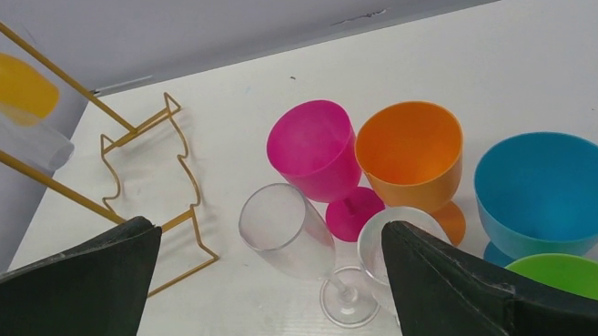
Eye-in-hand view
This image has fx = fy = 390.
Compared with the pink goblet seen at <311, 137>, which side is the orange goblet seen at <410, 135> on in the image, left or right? right
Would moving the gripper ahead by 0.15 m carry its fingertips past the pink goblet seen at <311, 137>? no
